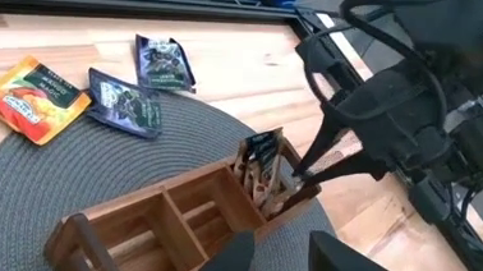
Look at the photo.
Input: Could a parallel gripper set to 3.7 cm close around the orange-and-yellow tea sachet seen at (31, 99)?
Output: No
